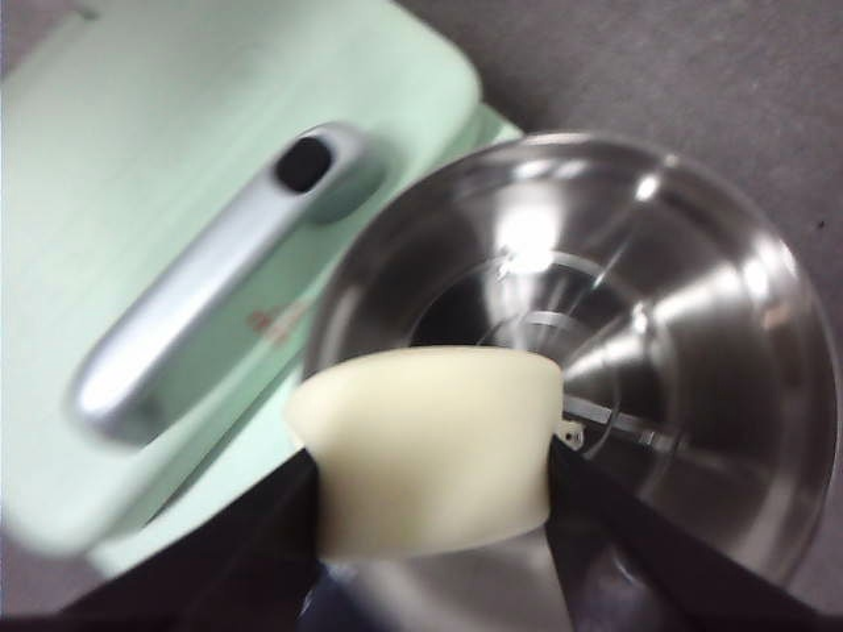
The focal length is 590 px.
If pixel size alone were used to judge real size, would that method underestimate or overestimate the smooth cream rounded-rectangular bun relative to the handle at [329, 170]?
Overestimate
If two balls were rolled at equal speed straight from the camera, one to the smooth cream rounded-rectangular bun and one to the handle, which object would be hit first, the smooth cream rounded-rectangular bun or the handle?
The smooth cream rounded-rectangular bun
